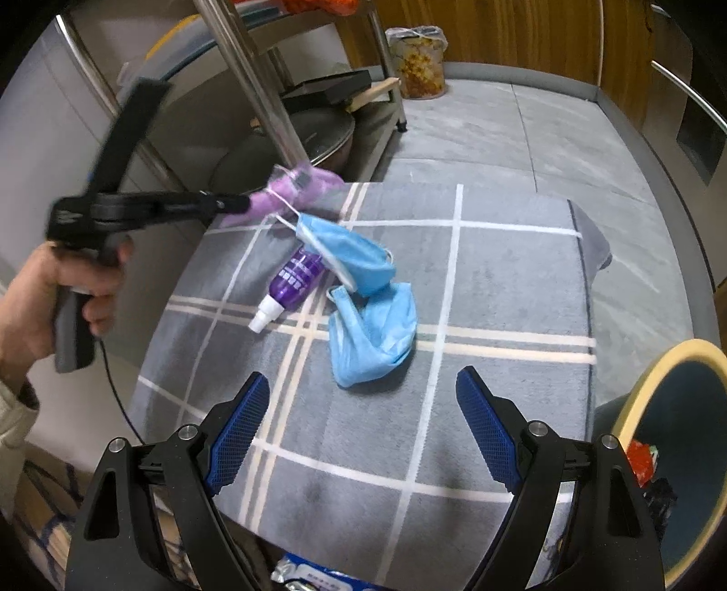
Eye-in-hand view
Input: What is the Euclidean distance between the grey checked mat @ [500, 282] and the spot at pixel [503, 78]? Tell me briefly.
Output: It's about 128.3 centimetres.
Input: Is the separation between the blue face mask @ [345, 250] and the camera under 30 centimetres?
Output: yep
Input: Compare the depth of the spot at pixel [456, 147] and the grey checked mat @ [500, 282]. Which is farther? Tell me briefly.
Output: Probably the spot at pixel [456, 147].
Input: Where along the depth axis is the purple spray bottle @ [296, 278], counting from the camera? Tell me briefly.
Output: It's roughly 26.0 centimetres from the lens.
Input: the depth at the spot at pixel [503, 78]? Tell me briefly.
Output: Depth: 85.3 centimetres.
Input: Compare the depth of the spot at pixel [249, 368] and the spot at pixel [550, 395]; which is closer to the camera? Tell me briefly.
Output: The spot at pixel [550, 395], it seems.
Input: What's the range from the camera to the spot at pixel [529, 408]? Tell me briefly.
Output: I'd say 17.4 centimetres.
